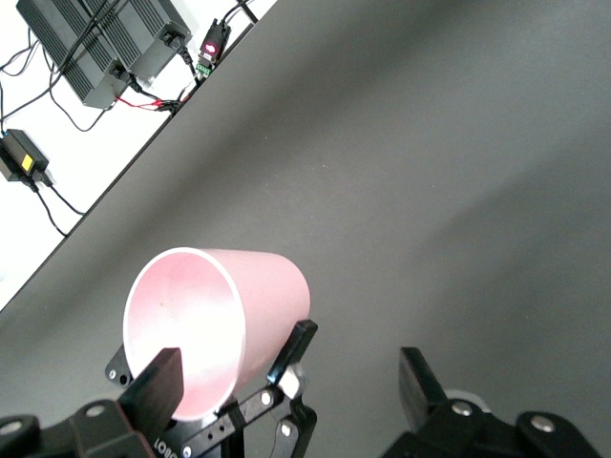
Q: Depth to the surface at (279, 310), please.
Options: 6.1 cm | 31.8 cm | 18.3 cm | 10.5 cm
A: 18.3 cm
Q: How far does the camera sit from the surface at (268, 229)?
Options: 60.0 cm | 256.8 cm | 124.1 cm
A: 60.0 cm
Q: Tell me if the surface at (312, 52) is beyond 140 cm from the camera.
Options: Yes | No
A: No
